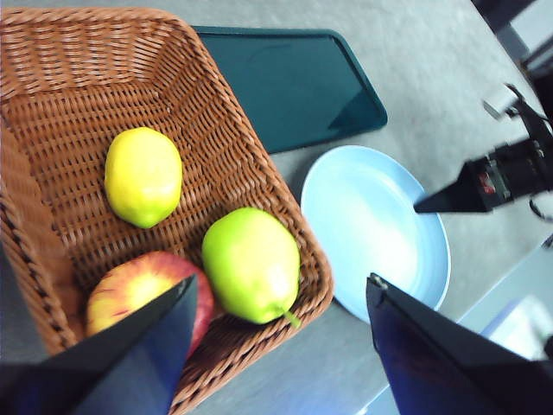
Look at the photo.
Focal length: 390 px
Which way should the end effector shift to line up with the lemon at (144,177), left or right?
Answer:
Easy: left.
I want to know the distance between the gripper fingertips and the red apple at (143,290).
Answer:
The gap is 126 mm.
The green apple at (251,264): nearer than 200 mm to the end effector's fingertips?
Answer:
yes
